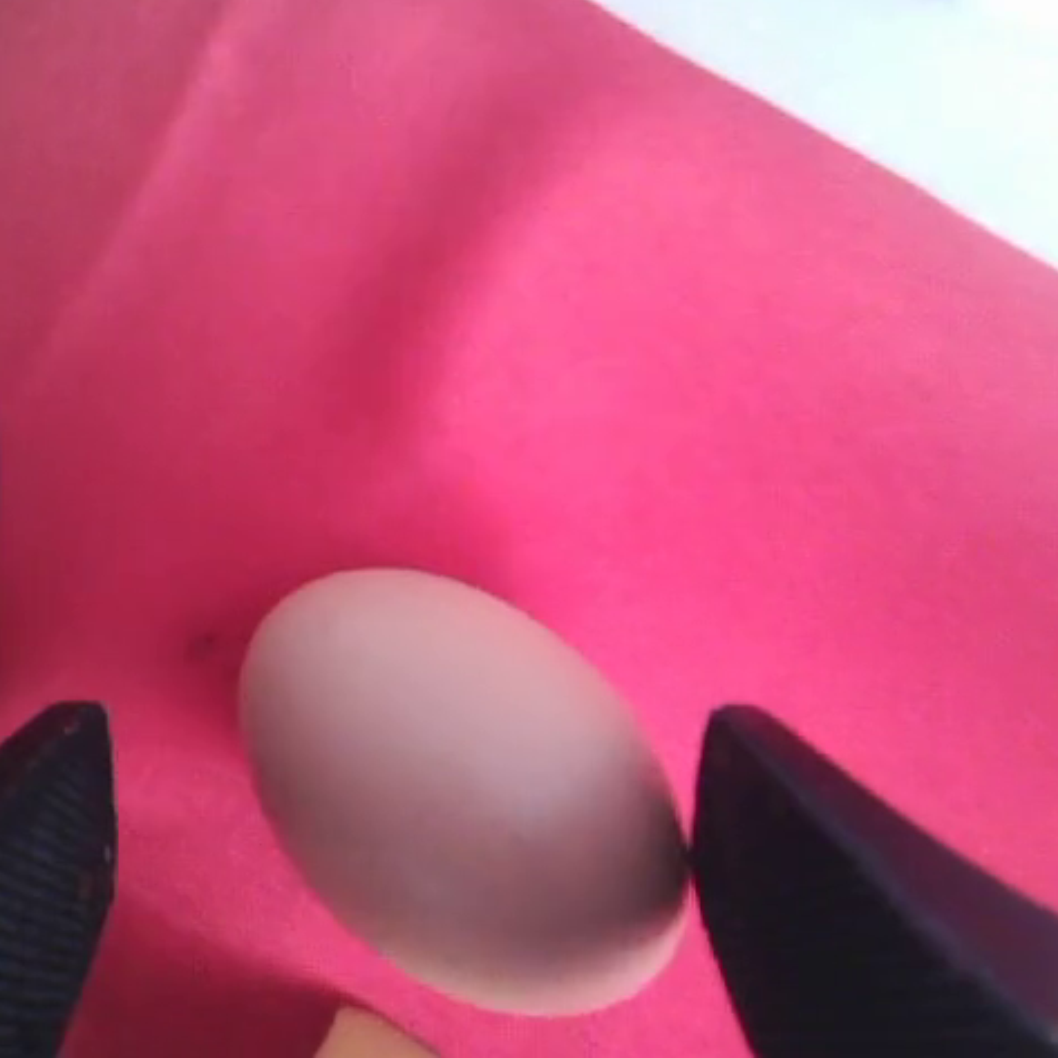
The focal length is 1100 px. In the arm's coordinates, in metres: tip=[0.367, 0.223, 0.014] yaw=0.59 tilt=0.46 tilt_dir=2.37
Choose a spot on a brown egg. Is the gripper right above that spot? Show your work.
Brown egg: at (461, 788)
Where the gripper would land: (414, 788)
Gap right in the image ≈ 0.005 m
Gap up in the image ≈ 0.000 m
Image right, in the arm's axes = (cos(yaw), sin(yaw)) = (cos(0.59), sin(0.59)) = (0.831, 0.556)
Image up, in the arm's axes = (-sin(yaw), cos(yaw)) = (-0.556, 0.831)
Move = gap right * image right + gap up * image up = 0.005 * (0.831, 0.556) + 0.000 * (-0.556, 0.831) = (0.004, 0.003) m
Goal = tip + move = (0.367, 0.223) + (0.004, 0.003) = (0.371, 0.226) m
Length of the move = sqrt(0.004^2 + 0.003^2) = 0.005 m
Lined up (within 0.02 m)? 0.005 < 0.02, so yes
